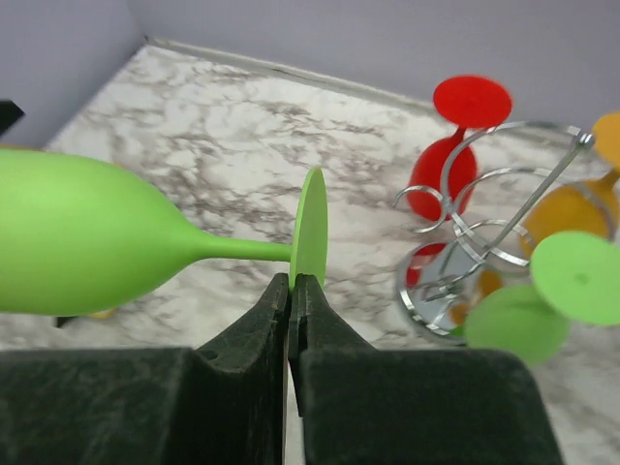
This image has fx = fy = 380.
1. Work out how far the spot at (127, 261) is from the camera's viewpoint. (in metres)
about 0.157 metres
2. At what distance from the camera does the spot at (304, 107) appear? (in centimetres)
about 71.7 centimetres
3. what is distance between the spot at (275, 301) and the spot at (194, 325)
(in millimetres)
about 457 millimetres
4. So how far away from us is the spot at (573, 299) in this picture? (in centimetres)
about 27.1 centimetres
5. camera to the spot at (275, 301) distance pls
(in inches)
about 4.4 inches
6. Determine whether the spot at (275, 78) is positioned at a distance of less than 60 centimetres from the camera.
no
